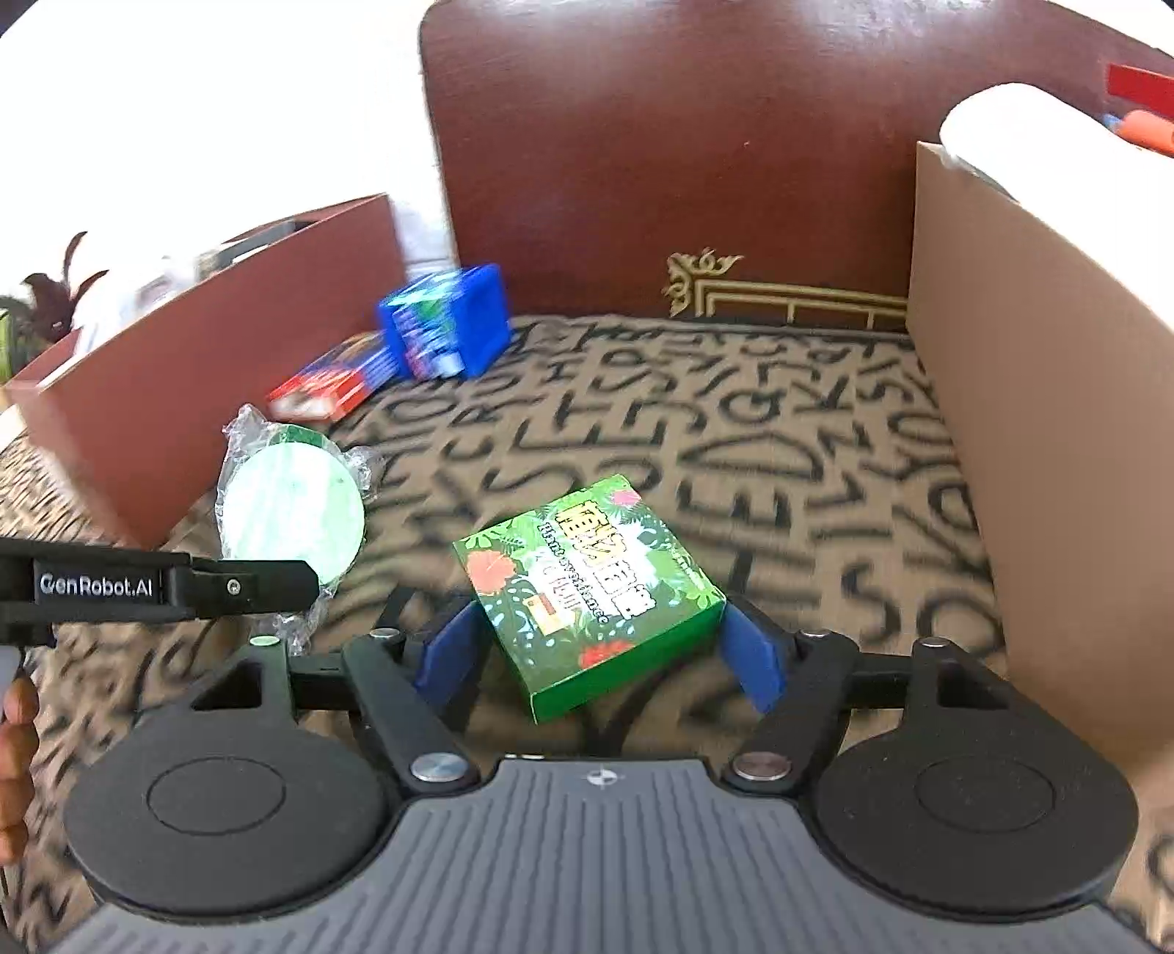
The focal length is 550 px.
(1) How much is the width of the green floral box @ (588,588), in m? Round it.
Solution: The green floral box @ (588,588) has a width of 0.05 m.
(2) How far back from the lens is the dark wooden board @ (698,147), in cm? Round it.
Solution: The z-distance from the camera to the dark wooden board @ (698,147) is 28 cm.
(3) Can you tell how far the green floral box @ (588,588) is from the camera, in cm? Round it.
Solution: The green floral box @ (588,588) appears at a camera distance of 13 cm.
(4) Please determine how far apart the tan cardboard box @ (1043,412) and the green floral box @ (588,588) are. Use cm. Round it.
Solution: The 3D distance between the tan cardboard box @ (1043,412) and the green floral box @ (588,588) comes to 14 cm.
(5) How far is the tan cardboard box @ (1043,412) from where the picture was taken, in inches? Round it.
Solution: Along the camera's viewing axis, the tan cardboard box @ (1043,412) is 5 in out.
